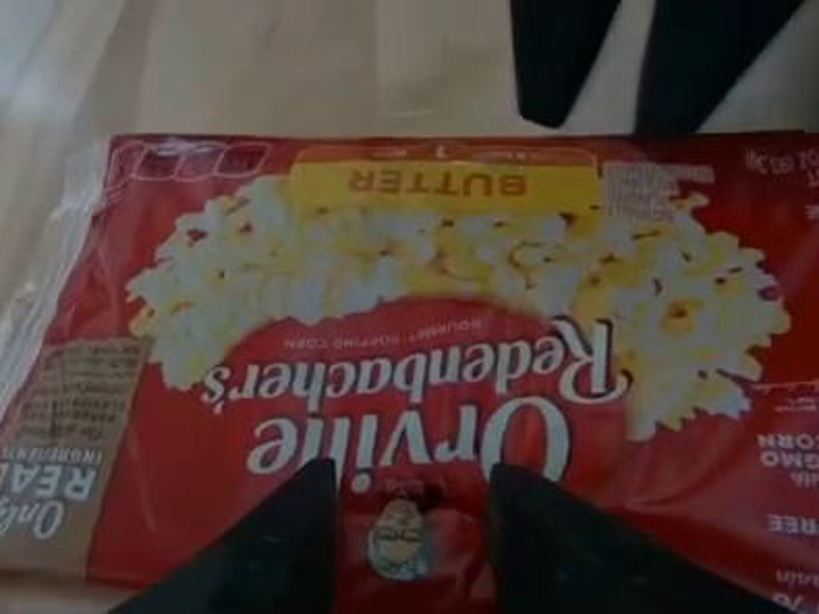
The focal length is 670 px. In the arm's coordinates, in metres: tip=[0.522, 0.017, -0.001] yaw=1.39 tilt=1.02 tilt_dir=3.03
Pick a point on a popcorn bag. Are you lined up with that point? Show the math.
Popcorn bag: at (482, 395)
Where the gripper would land if it went straight down: (424, 497)
Error right in the image ≈ 0.010 m
Error up in the image ≈ 0.012 m
Image right, in the arm's axes = (cos(yaw), sin(yaw)) = (cos(1.39), sin(1.39)) = (0.180, 0.984)
Image up, in the arm's axes = (-sin(yaw), cos(yaw)) = (-0.984, 0.180)
Move = error right × image right + error up × image up = 0.010 × (0.180, 0.984) + 0.012 × (-0.984, 0.180) = (-0.010, 0.012) m
Goal = tip + move = (0.522, 0.017) + (-0.010, 0.012) = (0.512, 0.029) m
Distance to move = √((-0.010)² + 0.012²) = 0.016 m
Lined up (within 0.02 m)? 0.016 < 0.02, so yes
